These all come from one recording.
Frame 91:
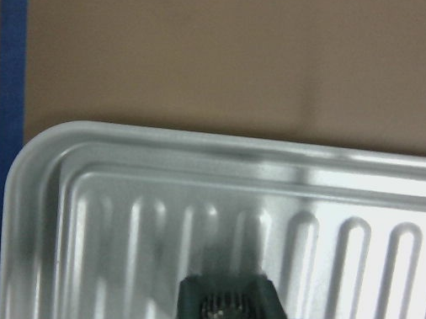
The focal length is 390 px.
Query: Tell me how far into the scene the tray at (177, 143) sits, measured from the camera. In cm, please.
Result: 15.0 centimeters
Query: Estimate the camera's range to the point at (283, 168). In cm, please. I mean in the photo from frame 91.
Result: 15.5 centimeters
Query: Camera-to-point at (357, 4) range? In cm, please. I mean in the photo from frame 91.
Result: 15.3 centimeters
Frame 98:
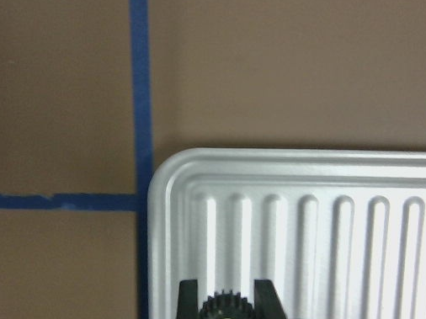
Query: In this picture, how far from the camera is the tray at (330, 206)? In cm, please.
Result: 25.9 centimeters
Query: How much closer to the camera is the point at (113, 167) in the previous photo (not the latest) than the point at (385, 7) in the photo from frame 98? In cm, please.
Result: 10.2 centimeters
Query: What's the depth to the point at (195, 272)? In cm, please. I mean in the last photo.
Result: 25.7 centimeters
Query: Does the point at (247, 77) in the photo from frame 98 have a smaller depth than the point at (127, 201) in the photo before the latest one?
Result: no
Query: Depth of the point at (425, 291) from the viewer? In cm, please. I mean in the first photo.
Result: 16.4 centimeters
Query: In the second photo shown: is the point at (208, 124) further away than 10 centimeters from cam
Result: yes
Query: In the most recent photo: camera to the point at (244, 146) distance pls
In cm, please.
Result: 26.0 centimeters
